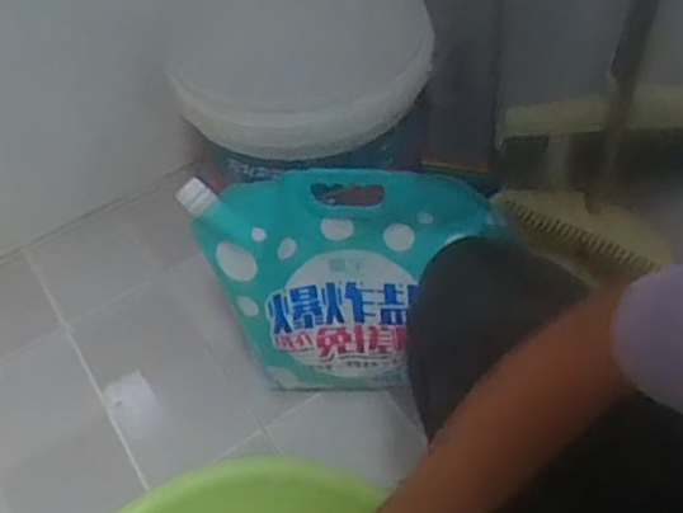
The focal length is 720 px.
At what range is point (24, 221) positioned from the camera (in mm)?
1047

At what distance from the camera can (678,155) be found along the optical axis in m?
0.855

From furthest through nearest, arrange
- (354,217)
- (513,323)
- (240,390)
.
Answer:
1. (240,390)
2. (354,217)
3. (513,323)

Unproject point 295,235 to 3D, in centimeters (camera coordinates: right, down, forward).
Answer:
(-4.8, -2.2, 74.2)

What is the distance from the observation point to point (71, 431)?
2.962ft

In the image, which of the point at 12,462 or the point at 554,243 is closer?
the point at 12,462

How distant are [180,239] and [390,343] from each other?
414 mm

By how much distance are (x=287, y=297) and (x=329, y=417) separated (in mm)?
197

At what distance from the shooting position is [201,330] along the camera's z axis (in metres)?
1.003

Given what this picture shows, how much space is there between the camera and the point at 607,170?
90.9cm

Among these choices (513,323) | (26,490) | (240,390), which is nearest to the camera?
(513,323)

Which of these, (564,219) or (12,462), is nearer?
(12,462)

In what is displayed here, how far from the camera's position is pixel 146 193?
1.062m

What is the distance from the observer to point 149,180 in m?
1.038

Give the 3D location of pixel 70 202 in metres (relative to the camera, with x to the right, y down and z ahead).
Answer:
(-0.392, -0.078, 1.042)

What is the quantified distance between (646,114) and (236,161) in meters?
0.489

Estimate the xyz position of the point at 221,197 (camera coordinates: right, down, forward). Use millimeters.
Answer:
(-119, -59, 717)

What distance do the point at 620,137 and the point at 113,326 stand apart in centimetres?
70.7

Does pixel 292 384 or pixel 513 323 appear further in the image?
pixel 292 384

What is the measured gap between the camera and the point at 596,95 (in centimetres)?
84.2

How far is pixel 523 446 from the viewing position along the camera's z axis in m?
0.381

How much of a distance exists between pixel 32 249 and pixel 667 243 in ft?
2.914

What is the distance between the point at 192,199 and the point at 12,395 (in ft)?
1.368
